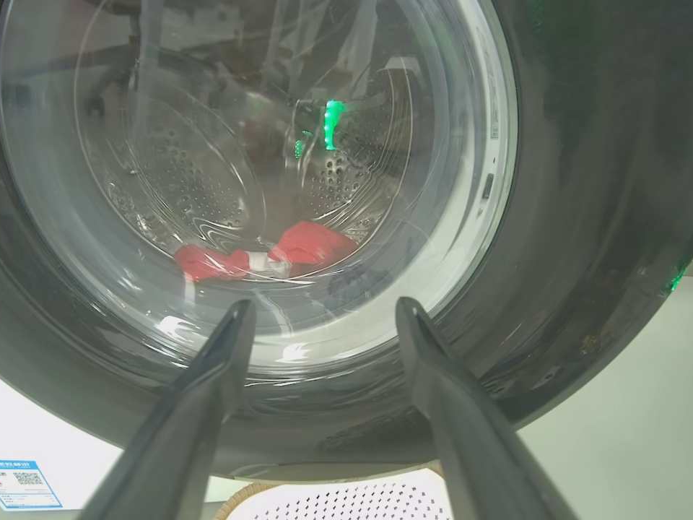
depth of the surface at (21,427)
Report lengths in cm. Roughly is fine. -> Roughly 32 cm.
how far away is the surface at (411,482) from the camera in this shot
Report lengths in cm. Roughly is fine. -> Maybe 44 cm.
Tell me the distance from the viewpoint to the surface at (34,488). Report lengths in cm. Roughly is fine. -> Its depth is about 37 cm.
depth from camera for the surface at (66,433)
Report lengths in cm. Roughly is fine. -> Somewhere near 34 cm.
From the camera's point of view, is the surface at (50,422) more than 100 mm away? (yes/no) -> Yes
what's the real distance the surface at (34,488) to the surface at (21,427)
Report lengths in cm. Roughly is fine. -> About 12 cm, straight-line.
